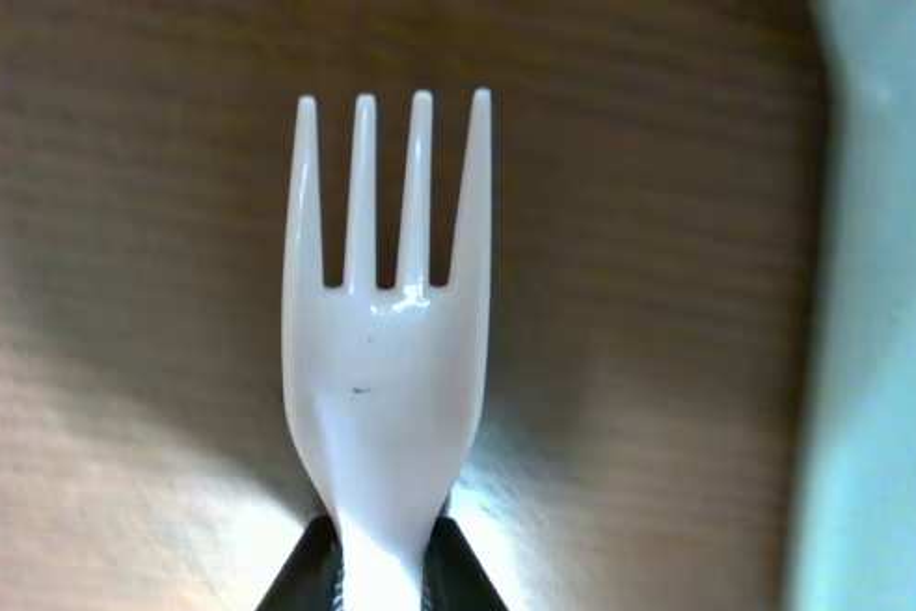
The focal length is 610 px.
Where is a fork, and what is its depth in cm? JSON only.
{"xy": [384, 345], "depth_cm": 8.3}
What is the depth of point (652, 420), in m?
0.092
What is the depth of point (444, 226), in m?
0.077
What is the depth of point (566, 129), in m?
0.072
